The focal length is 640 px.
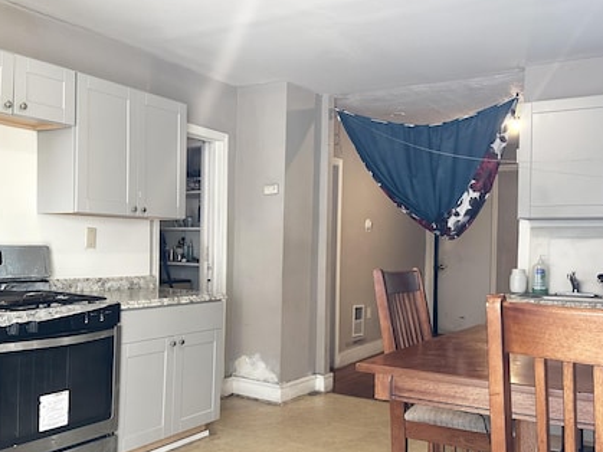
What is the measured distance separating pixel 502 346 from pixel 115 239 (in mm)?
3025

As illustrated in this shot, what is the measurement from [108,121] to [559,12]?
7.84ft

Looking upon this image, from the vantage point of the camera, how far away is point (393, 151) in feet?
15.1

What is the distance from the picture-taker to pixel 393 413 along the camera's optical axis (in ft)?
7.48

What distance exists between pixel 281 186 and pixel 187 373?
1.67 metres

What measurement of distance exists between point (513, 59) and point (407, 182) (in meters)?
1.02

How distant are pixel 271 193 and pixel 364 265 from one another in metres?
2.03

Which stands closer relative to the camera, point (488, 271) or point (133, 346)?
point (133, 346)

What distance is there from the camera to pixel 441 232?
459 cm

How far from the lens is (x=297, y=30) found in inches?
143

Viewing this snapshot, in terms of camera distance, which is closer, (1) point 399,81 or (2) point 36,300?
(2) point 36,300

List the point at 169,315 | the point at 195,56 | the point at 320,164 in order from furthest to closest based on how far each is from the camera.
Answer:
the point at 320,164, the point at 195,56, the point at 169,315

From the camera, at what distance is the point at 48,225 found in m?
3.41

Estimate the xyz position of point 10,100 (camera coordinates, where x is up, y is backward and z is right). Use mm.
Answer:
(583, -2902, -1345)

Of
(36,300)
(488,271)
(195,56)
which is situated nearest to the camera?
(36,300)

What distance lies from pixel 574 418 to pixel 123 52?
3430 mm

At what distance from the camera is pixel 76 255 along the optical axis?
357cm

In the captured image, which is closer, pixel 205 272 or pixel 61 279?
pixel 61 279

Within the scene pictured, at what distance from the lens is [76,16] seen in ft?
11.2

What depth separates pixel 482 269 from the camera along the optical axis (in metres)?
7.81

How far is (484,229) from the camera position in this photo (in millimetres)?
7830

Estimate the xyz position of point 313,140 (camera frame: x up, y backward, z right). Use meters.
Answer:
(0.66, -5.03, 0.08)

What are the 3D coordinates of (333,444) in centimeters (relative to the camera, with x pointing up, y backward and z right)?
(-127, -369, 18)
